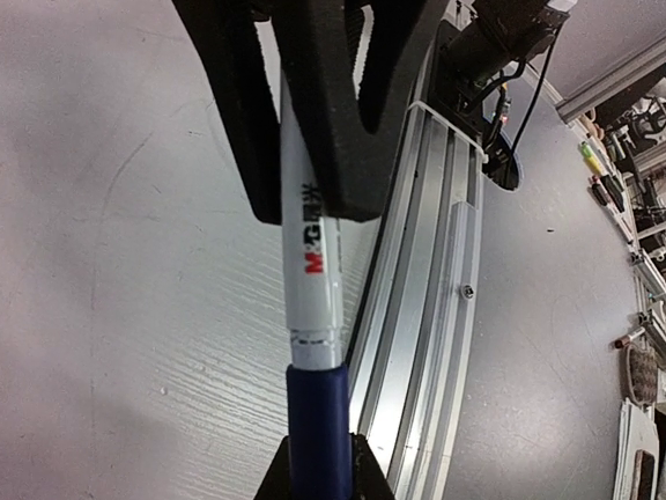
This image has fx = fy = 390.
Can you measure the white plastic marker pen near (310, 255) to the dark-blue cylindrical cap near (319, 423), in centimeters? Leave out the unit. 2.8
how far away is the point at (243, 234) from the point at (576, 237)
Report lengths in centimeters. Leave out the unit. 43.1
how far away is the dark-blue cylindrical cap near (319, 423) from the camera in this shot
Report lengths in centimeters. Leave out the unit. 6.0
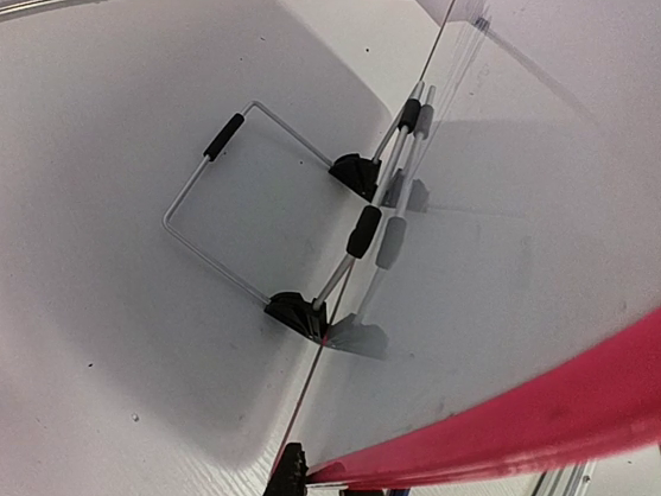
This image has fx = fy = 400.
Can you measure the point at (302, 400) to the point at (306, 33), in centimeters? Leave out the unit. 42.6
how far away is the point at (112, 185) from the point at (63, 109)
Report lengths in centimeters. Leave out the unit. 8.6
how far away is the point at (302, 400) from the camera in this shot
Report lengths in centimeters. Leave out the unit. 27.6
